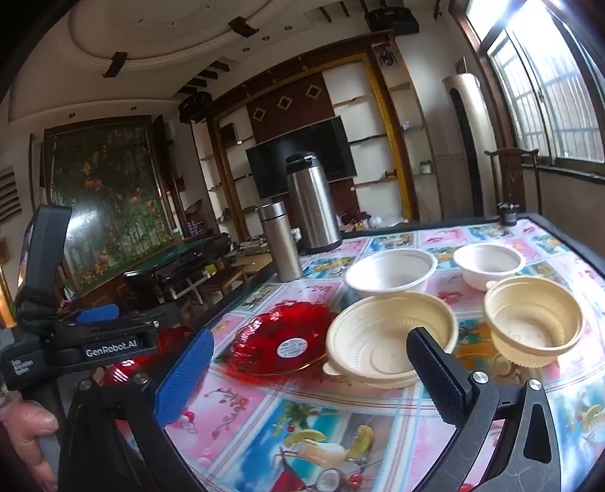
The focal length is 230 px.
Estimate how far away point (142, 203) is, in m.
2.60
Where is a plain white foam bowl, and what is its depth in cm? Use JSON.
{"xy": [486, 262], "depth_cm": 32.9}
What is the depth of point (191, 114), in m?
2.55
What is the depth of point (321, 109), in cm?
219.1
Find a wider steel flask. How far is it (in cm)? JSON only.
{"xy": [307, 185], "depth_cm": 65.2}
